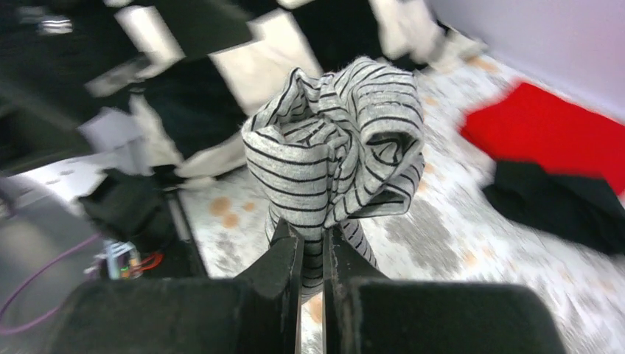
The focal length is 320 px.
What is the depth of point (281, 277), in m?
0.077
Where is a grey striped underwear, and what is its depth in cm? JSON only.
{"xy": [332, 136], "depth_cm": 11.8}
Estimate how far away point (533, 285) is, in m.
0.393
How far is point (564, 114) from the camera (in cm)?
52.6
